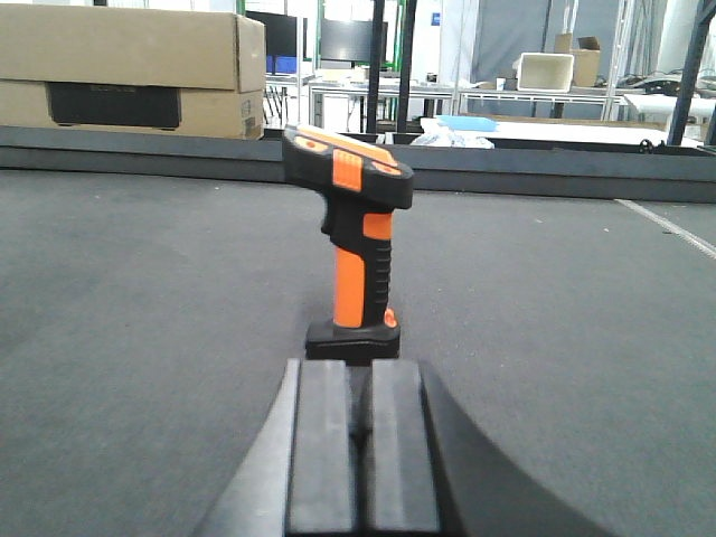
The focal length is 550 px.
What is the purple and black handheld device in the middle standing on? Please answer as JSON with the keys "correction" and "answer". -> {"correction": "The device is orange and black, not purple and black.", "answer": "It is standing on a dark grey surface."}
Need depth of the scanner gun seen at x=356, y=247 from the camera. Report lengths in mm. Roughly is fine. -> 420 mm.
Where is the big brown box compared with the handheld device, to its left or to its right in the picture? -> Behind it, to the left
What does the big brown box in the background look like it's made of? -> It looks like it's made of cardboard.
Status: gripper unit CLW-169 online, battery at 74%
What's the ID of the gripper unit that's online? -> The gripper unit that's online is CLW-169.
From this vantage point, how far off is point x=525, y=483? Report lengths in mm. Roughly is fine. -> 81 mm.
